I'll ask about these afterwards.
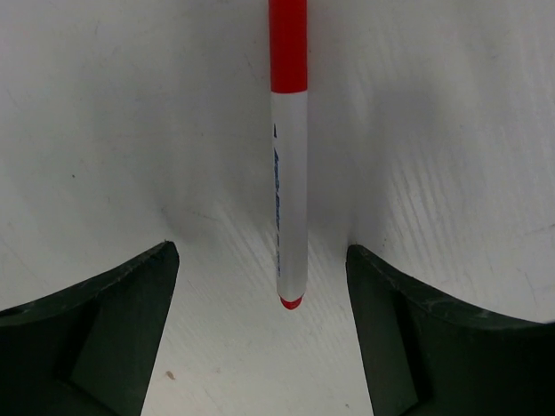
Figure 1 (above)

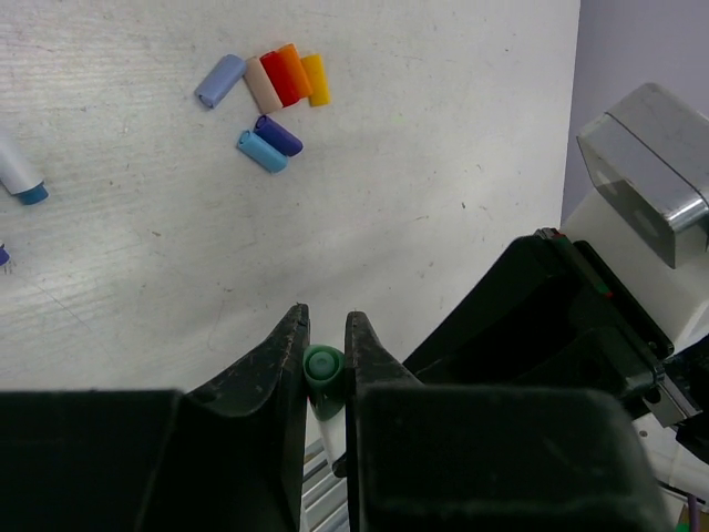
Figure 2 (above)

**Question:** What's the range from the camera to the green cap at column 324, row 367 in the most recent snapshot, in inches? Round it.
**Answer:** 4in

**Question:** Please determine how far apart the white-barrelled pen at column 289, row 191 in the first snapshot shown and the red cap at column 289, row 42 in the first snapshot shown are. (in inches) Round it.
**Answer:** 2in

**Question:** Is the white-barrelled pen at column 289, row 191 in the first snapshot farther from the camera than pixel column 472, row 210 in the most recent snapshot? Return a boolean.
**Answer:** False

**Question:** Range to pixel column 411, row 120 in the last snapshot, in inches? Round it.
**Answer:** 14in

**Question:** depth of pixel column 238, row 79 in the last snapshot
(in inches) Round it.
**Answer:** 9in

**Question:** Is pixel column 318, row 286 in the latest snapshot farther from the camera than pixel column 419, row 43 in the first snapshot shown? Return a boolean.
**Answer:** True

